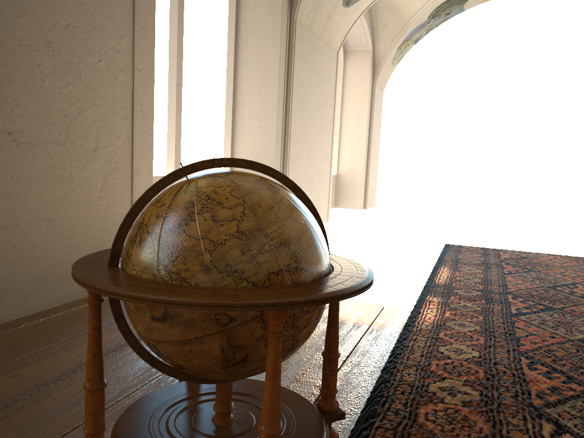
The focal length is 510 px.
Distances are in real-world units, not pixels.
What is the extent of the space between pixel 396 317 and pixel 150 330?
3.39 metres

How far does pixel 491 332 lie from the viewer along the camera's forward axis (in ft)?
14.8

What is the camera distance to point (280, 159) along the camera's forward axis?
9873 millimetres

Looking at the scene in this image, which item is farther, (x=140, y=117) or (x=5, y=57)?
(x=140, y=117)

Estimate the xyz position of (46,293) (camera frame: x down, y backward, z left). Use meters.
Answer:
(0.58, -4.59, 2.23)

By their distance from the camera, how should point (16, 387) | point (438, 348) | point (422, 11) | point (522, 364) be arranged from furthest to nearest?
point (422, 11) > point (438, 348) > point (522, 364) > point (16, 387)

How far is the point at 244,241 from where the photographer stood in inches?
72.3

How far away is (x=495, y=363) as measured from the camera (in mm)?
3791

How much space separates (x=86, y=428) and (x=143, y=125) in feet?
14.2

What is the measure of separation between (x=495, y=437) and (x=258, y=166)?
6.34 ft

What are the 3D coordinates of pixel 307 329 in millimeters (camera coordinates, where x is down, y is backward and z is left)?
(405, -2043, -63)

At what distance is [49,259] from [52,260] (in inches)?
1.4

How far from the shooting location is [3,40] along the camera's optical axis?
3953 mm

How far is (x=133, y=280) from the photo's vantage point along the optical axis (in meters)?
1.82

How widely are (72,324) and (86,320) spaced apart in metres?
0.14

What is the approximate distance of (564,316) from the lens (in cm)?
514

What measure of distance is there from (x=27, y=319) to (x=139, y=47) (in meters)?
3.12

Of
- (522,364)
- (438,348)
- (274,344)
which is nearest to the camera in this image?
(274,344)

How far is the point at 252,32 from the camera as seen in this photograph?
374 inches

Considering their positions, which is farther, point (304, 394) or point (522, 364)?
point (522, 364)

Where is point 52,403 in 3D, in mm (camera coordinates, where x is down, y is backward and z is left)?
(999, -2896, 1373)

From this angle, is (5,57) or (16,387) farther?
(5,57)

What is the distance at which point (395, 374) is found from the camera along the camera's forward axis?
137 inches
